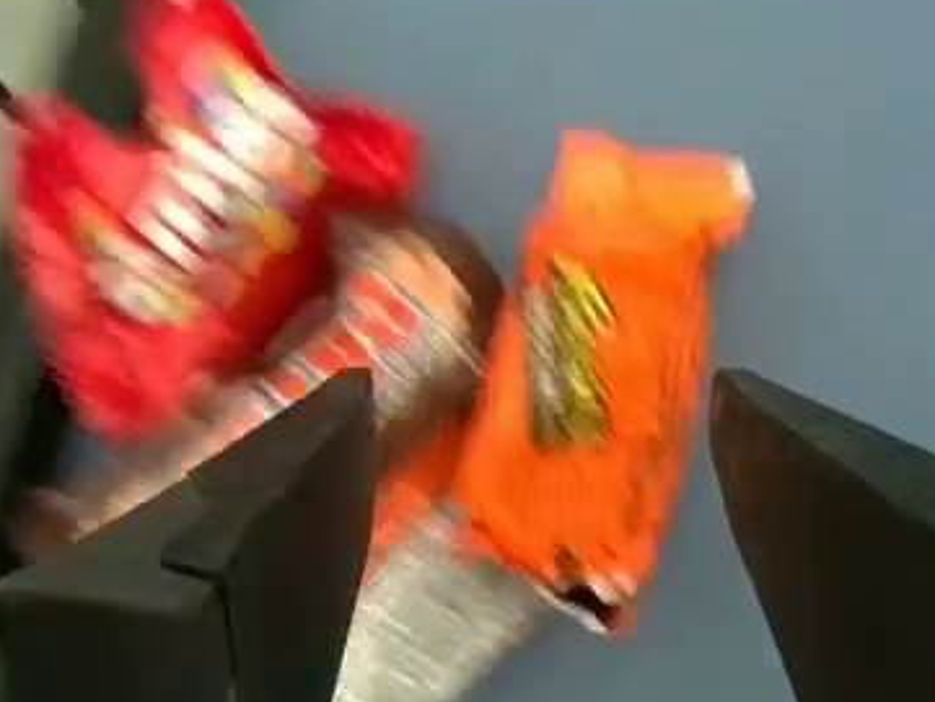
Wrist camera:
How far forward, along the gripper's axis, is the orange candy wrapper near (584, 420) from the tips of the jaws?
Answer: Around 1.4cm.
